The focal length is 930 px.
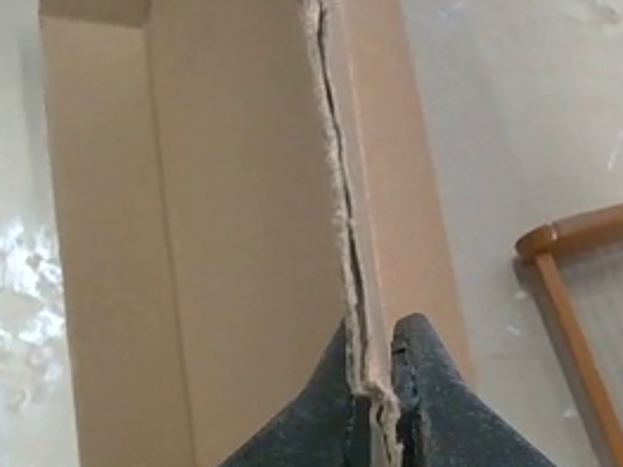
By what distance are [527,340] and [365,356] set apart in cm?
41.0

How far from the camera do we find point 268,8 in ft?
1.474

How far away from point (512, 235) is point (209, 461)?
219mm

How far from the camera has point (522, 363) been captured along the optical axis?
508 mm

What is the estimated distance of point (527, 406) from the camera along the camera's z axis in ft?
1.637

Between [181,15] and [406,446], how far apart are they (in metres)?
0.425

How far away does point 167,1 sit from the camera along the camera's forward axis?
0.504 m

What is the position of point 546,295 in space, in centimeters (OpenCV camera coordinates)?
(12.9, 3.4, 50.3)

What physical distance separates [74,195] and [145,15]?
112 millimetres

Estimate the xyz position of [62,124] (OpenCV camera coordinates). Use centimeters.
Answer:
(-12.5, -5.5, 48.3)

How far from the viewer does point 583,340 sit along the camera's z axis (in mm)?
490

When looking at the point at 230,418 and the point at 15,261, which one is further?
the point at 15,261

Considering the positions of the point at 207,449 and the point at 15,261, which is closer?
the point at 207,449

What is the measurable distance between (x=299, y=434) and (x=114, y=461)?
36.0cm

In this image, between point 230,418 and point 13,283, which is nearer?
point 230,418

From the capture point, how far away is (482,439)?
9.4cm

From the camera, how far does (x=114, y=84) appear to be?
0.498 m

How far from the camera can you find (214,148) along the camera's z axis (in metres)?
0.464

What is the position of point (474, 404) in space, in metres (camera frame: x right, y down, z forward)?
(0.019, 0.019, 0.105)

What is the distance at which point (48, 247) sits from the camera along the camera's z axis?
502 millimetres
